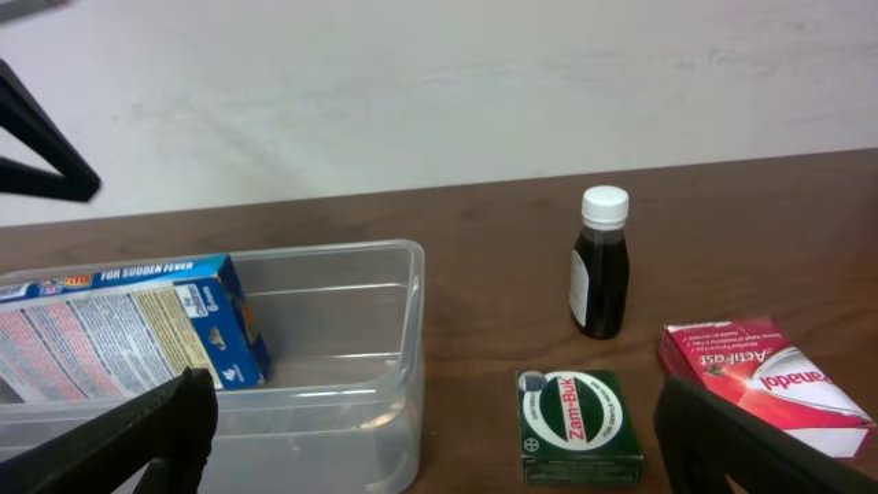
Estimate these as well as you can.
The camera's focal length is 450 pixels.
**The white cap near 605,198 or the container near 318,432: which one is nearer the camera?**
The container

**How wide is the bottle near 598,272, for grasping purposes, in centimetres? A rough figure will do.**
About 4 cm

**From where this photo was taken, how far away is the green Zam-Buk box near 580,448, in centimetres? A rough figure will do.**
About 24 cm

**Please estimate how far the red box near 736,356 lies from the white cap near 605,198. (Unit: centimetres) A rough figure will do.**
About 12 cm

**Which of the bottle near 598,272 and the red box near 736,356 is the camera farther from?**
The bottle

